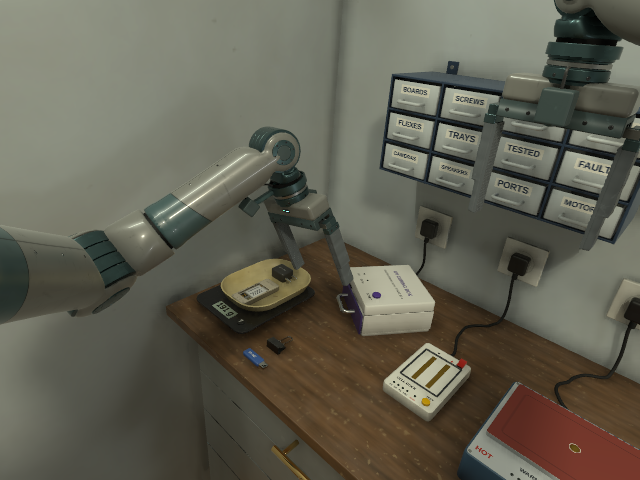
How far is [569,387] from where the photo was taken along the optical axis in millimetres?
764

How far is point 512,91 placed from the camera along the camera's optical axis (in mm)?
476

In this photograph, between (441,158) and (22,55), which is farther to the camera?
(441,158)

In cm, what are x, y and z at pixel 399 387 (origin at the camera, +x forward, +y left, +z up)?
(70.9, -13.5, -25.1)

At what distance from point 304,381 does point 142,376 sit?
1.440ft

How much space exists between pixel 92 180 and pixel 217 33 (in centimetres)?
35.5

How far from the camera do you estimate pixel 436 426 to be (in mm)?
670

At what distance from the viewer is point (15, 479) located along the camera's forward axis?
815 millimetres

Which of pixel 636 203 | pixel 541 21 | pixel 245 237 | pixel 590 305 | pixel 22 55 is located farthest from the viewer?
pixel 245 237

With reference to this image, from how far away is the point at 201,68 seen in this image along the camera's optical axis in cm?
78.7

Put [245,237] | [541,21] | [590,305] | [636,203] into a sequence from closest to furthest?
[636,203] → [541,21] → [590,305] → [245,237]

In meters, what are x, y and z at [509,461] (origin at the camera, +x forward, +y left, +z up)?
(0.563, -0.256, -0.299)

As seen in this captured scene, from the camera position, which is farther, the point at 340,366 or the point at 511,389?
the point at 340,366

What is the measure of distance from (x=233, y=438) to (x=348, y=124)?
0.80m

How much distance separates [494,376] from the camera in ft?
2.55

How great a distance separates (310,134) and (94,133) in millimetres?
518

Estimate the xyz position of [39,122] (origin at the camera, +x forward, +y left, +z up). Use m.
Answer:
(0.631, 0.424, 0.178)

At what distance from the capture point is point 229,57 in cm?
82.1

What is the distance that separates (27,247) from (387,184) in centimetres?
81.9

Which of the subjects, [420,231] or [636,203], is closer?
[636,203]

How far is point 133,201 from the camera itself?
784 mm

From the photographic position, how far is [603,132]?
42.9 centimetres

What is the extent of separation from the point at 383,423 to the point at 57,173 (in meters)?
0.66
